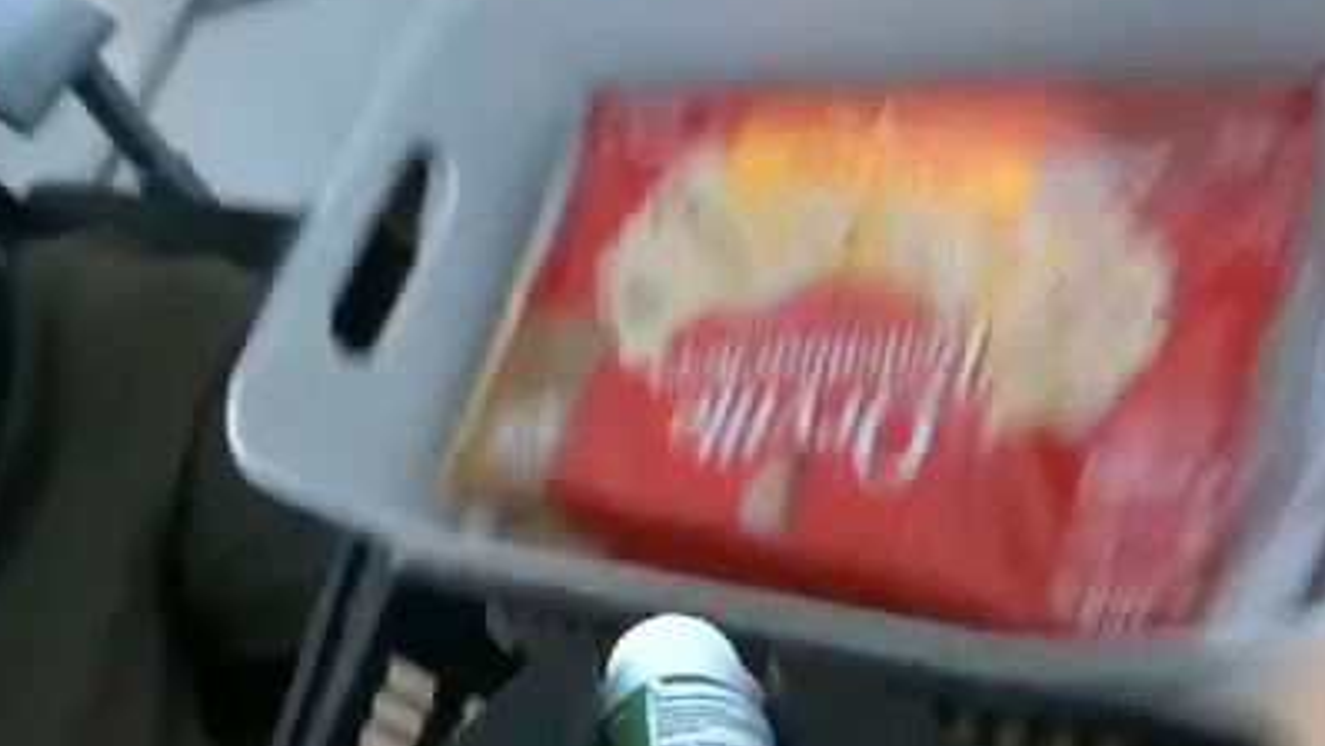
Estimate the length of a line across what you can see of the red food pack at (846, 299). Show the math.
Actual span ≈ 14.7 cm
Opposite edges: (550, 246), (1254, 372)
Span in pixels = √((1254 − 550)² + (372 − 246)²) = 715 px
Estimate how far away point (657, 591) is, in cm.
18.5
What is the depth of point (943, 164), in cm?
20.4
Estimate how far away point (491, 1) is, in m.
0.249
